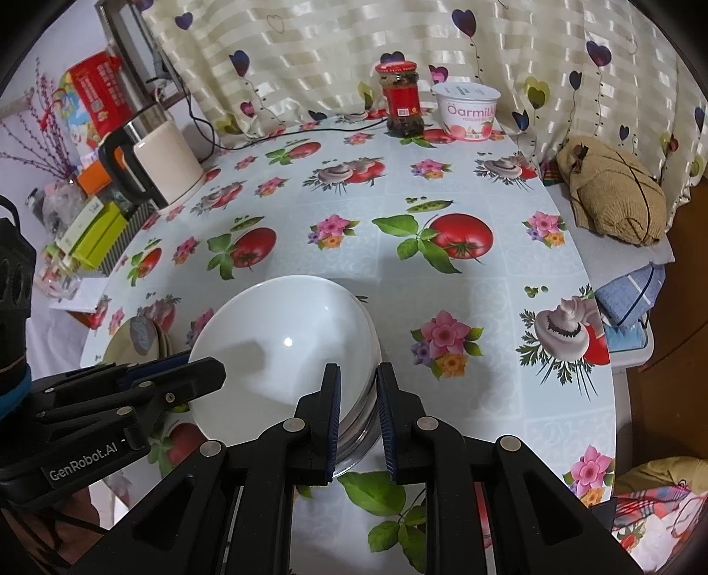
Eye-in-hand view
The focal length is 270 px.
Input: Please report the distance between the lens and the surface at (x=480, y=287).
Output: The camera is 22.2 cm from the surface at (x=480, y=287).
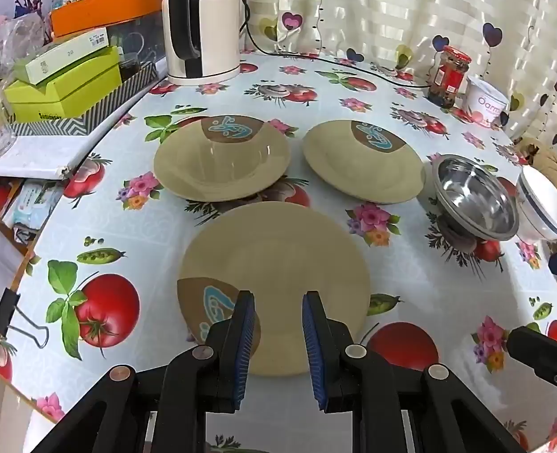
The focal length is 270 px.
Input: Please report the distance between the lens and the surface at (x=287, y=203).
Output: The camera is 24.7 cm from the surface at (x=287, y=203).
